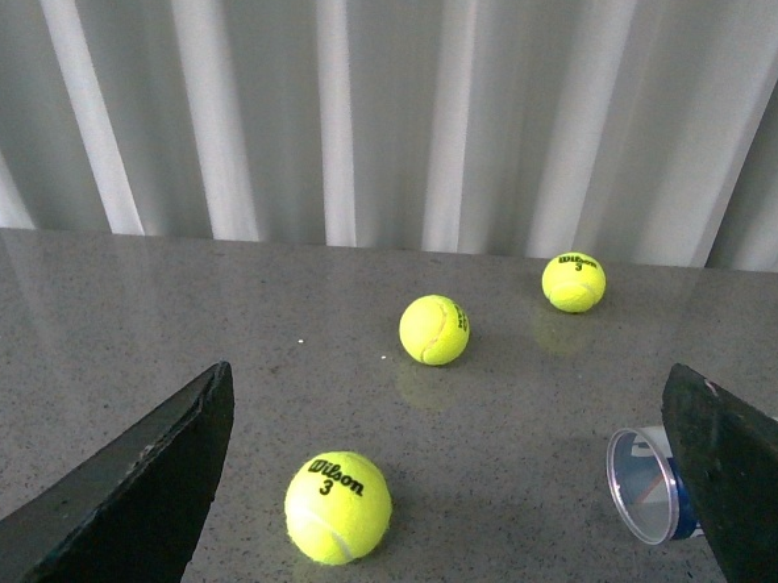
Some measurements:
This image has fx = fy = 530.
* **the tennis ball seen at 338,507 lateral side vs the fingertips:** left
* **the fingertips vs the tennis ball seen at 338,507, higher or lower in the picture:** higher
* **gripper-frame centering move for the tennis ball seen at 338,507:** left 42 millimeters / down 206 millimeters
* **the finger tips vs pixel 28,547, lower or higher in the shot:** higher
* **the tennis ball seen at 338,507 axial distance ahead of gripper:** 123 millimeters
